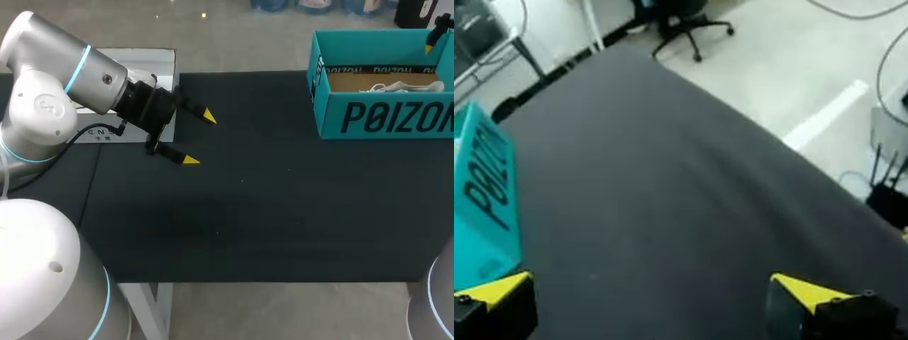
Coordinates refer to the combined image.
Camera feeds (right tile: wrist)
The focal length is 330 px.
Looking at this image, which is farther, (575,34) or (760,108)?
(575,34)

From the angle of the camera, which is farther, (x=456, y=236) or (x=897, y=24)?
(x=897, y=24)

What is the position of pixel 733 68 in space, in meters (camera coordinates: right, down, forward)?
(0.347, -0.649, 2.026)

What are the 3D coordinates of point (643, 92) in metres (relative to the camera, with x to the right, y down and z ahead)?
(-0.074, -0.155, 0.646)

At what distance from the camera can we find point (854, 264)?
27.9cm

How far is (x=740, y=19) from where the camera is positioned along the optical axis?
2.48 m

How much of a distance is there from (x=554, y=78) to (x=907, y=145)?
3077 mm

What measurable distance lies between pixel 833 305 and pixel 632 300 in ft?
1.00

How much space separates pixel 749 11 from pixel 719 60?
0.76 meters

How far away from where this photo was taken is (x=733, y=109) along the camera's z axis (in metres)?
0.50

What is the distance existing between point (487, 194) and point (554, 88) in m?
0.49

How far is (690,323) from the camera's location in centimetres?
30.4

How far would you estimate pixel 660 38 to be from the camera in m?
2.71

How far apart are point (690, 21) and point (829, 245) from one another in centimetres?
242.1

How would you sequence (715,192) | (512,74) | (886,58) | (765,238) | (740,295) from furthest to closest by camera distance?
(512,74)
(886,58)
(715,192)
(765,238)
(740,295)

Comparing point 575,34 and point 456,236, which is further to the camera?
point 575,34

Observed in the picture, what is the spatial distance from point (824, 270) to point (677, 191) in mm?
216

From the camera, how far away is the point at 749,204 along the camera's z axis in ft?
1.23

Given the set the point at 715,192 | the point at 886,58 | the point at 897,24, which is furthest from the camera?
the point at 897,24

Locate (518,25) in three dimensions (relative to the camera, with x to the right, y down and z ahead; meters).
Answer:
(-1.504, -1.350, 2.603)

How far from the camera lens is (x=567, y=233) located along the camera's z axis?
17.90 inches

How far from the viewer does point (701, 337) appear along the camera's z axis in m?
0.29

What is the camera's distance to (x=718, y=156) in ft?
1.47
